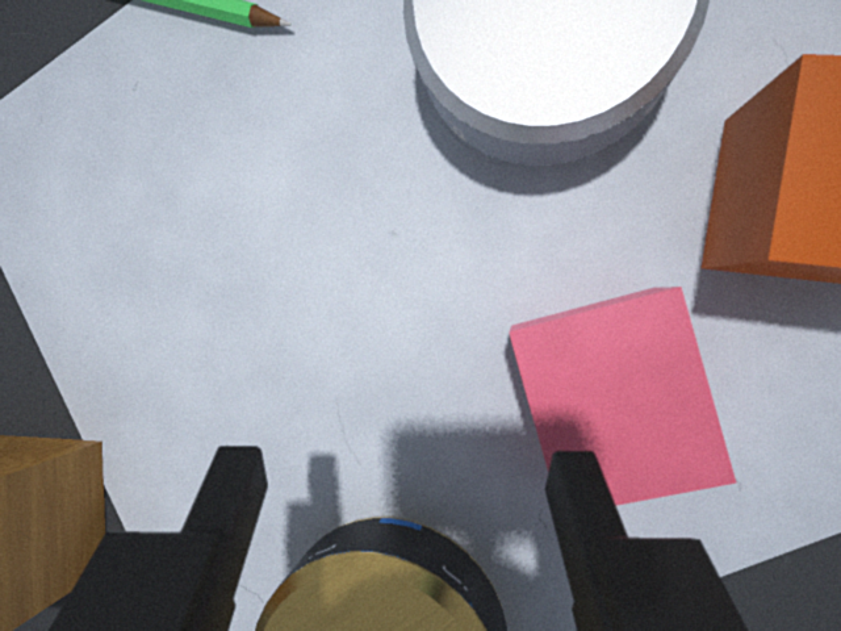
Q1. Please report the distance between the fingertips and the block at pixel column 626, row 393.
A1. 6.6 centimetres

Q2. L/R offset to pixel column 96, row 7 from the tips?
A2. 12.7 centimetres to the left

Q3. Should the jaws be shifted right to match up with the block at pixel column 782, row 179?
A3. yep

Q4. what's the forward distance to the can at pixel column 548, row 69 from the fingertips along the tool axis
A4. 6.6 centimetres

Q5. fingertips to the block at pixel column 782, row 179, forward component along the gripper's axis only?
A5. 2.9 centimetres

